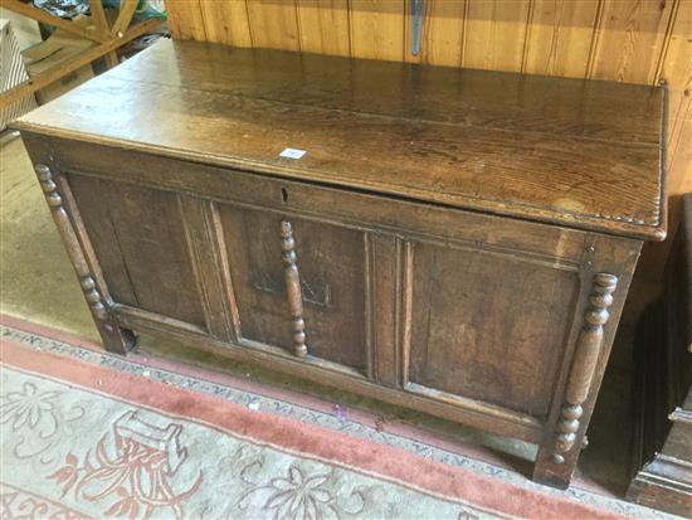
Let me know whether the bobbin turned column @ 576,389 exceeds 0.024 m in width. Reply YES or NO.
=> YES
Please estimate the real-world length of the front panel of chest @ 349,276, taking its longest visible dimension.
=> That's around 1.06 m.
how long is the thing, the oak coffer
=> 1.15 m or so.
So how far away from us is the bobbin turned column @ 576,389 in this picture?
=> I'd say 1.75 m.
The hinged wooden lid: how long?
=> 1.20 m, roughly.
